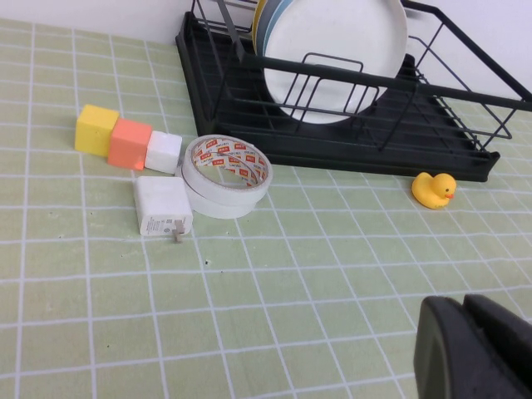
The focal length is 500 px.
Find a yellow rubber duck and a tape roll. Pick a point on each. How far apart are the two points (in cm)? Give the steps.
Yellow rubber duck: pixel (433, 191), depth ≈ 62.0 cm
Tape roll: pixel (228, 153), depth ≈ 55.5 cm
Difference in the image plane ≈ 25.1 cm
Depth difference = 62.0 - 55.5 = 6.5 cm
Straight-line distance = √(difference in the image plane² + depth difference²) = √(25.1² + 6.5²) = 25.9 cm
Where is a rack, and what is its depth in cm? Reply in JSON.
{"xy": [411, 133], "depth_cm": 71.4}
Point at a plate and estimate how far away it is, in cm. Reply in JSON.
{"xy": [361, 31], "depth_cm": 65.5}
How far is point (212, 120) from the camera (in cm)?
57.3
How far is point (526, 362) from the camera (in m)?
0.085
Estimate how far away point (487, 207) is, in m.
0.676
